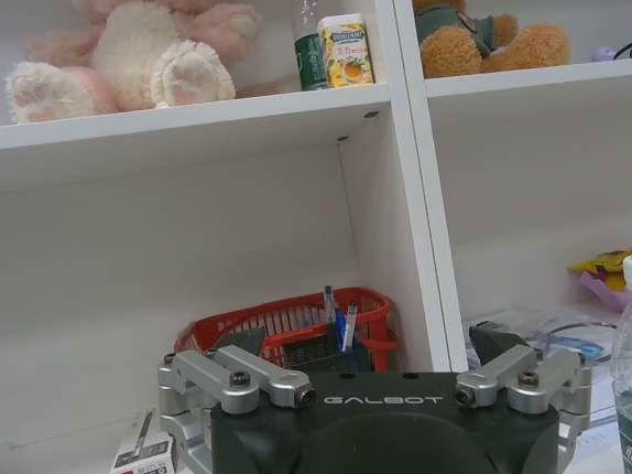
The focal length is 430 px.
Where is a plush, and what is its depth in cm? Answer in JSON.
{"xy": [118, 58], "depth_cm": 44.1}
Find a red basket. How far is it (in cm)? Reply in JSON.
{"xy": [284, 318], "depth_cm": 61.6}
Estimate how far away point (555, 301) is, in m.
0.74
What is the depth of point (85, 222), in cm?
56.1
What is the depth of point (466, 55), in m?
0.44
